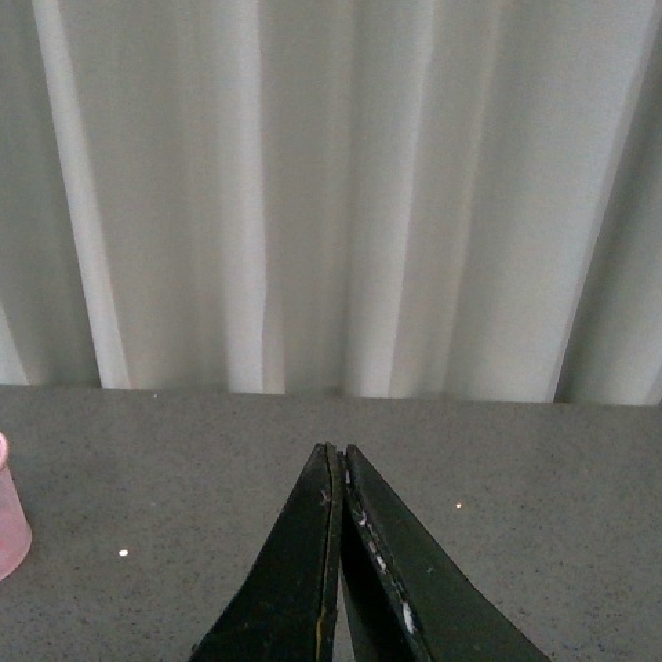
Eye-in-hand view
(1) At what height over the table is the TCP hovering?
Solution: 0.290 m.
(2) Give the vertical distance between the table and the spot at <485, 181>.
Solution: 0.239 m.
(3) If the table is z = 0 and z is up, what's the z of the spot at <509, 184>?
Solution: 0.238 m.
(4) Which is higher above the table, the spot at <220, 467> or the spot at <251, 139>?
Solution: The spot at <251, 139>.
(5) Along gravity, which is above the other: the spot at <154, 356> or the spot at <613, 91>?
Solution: The spot at <613, 91>.
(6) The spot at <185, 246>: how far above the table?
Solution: 0.164 m.
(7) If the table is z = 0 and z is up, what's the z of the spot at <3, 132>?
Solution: 0.289 m.
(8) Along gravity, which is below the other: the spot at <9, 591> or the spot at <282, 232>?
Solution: The spot at <9, 591>.
